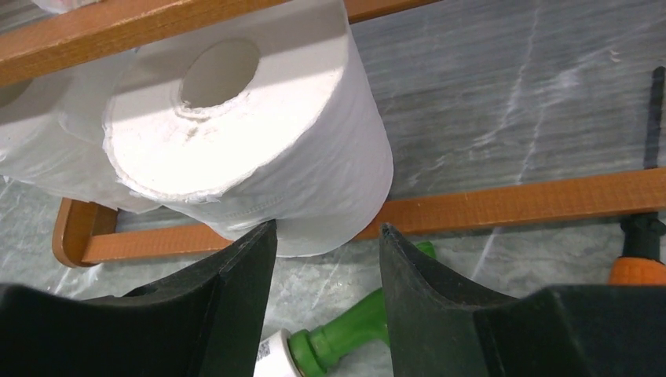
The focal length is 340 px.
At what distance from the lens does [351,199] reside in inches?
6.18

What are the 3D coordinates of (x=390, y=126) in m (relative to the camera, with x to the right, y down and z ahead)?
(0.037, -0.043, 0.242)

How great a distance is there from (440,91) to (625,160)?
0.12 m

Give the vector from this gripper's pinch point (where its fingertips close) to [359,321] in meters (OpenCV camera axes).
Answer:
(0.016, 0.053, 0.031)

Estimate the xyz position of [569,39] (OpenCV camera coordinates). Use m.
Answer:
(0.153, -0.098, 0.224)

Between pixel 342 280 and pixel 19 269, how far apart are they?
1.004 ft

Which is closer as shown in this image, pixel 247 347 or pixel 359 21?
pixel 247 347

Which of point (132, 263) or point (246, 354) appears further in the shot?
point (132, 263)

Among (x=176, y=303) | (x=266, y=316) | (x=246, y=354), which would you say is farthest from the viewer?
(x=266, y=316)

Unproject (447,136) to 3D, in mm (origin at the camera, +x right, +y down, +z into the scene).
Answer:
(72, -34, 228)

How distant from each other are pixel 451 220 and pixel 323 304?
0.316ft

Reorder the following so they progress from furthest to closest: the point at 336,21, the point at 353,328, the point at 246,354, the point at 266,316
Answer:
the point at 266,316 → the point at 353,328 → the point at 336,21 → the point at 246,354

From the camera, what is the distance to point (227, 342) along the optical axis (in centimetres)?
8.6

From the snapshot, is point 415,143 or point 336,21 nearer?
point 336,21

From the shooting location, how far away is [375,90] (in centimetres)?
25.5

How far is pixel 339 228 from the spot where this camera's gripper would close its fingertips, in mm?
22

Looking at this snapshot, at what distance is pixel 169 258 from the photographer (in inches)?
10.31

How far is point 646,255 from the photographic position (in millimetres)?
163

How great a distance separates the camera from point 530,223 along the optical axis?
19.7cm

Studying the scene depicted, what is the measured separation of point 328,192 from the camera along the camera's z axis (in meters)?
0.14

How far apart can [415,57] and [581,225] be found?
0.16 metres

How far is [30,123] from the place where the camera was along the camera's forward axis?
0.16 metres

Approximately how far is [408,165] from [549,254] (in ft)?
0.32

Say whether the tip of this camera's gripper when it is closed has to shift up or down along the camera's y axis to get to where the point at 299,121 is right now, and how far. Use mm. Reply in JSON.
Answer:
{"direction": "up", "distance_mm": 41}

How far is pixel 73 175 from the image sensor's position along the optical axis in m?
0.19

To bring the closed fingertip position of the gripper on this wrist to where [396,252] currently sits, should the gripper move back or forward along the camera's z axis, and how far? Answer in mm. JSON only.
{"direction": "back", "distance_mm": 44}

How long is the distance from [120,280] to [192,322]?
0.25 metres
